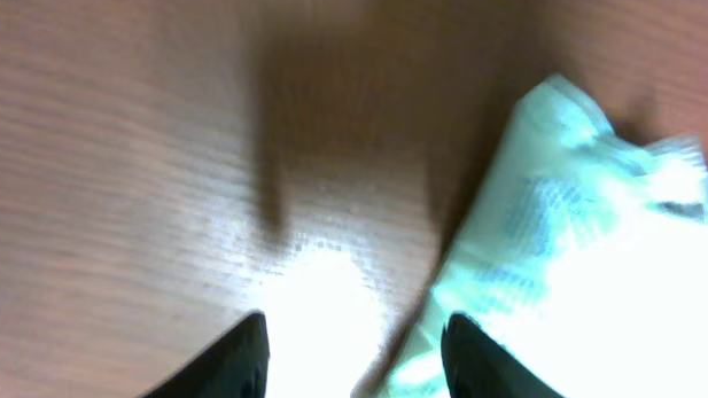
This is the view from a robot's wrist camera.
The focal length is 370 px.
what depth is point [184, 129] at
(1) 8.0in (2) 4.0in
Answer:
2
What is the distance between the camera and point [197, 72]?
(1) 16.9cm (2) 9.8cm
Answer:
2
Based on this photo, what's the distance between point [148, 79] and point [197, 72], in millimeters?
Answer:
13mm
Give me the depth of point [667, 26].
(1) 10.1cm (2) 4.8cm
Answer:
1
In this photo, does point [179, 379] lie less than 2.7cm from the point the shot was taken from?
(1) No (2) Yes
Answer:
1
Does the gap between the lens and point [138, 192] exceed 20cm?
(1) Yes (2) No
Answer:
2
